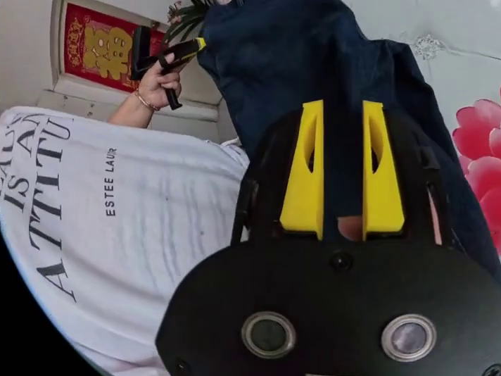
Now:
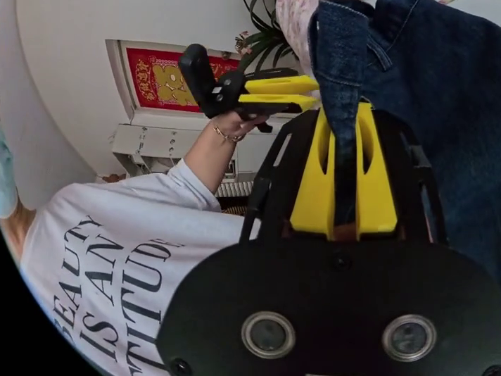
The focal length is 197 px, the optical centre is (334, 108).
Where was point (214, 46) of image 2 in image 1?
[147, 14]
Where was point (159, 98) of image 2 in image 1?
[83, 65]
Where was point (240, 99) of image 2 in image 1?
moved
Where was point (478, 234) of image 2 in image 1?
[309, 62]
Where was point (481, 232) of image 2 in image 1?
[310, 61]
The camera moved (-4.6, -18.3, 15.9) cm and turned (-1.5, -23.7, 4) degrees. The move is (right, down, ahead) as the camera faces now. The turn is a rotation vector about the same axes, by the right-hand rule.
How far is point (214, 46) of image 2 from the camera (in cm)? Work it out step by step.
Match in image 1: (147, 14)
Lens distortion: too large to triangulate
Depth ≈ 119.5 cm
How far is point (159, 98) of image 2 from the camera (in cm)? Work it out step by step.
Match in image 1: (83, 65)
Lens distortion: too large to triangulate
Depth ≈ 144.6 cm
